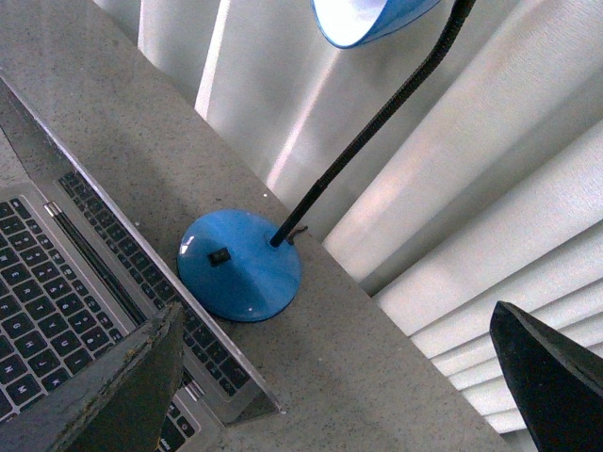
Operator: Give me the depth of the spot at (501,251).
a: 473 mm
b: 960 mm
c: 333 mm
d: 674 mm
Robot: c
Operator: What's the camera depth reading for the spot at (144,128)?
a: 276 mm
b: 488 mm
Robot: b
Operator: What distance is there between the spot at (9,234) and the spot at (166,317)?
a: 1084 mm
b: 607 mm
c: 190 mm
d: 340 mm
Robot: d
